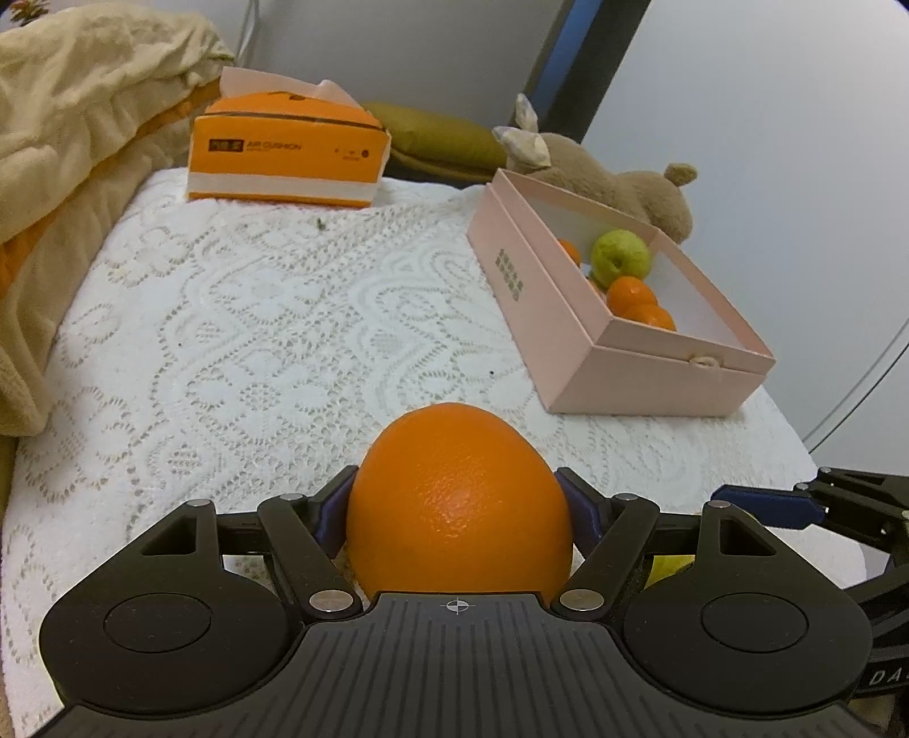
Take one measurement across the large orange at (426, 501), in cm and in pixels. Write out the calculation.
Actual span ≈ 6.0 cm
Opposite edges: (348, 499), (568, 505)
Span in the image = √((568 - 348)² + (505 - 499)²) = 220 px
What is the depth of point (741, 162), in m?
0.542
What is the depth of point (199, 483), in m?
0.133
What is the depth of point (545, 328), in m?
0.235
